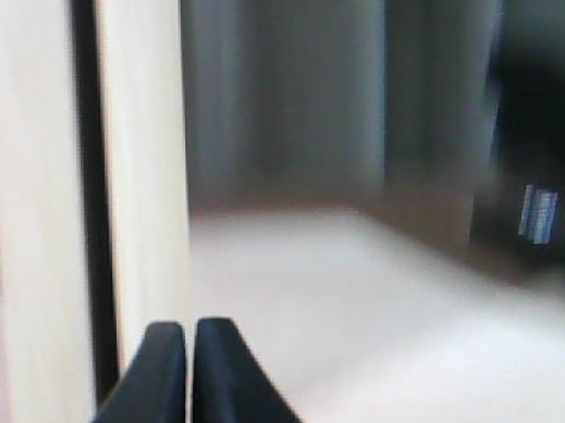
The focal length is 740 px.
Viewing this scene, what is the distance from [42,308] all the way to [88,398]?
23 millimetres

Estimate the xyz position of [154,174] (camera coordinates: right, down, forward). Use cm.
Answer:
(-2.9, -0.8, 16.5)

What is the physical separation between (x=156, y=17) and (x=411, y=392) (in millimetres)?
176

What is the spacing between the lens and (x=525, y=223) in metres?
0.370

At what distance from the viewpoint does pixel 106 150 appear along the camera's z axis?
15.7 centimetres

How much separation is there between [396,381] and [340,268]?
0.378 ft

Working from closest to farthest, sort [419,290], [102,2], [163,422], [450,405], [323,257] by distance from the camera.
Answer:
1. [163,422]
2. [102,2]
3. [450,405]
4. [419,290]
5. [323,257]

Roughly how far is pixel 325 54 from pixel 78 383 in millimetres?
493

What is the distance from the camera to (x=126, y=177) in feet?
0.522

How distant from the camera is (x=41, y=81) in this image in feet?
0.487

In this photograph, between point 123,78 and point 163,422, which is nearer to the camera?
point 163,422

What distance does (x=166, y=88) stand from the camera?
16.5cm

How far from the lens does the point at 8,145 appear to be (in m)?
0.152

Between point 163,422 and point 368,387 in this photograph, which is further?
point 368,387

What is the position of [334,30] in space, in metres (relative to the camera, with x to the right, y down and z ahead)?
(0.042, -0.150, 0.614)

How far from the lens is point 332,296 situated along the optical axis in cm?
35.5

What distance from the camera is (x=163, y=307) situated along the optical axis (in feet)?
0.556

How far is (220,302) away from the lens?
351 millimetres

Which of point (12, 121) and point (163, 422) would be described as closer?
point (163, 422)

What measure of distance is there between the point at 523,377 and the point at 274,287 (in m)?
0.121

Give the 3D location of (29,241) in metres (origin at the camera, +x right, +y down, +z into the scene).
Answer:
(-0.056, 0.007, 0.157)

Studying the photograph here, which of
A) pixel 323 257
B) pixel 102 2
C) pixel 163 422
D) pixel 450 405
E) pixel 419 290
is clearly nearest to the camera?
pixel 163 422

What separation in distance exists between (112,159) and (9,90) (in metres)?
0.026
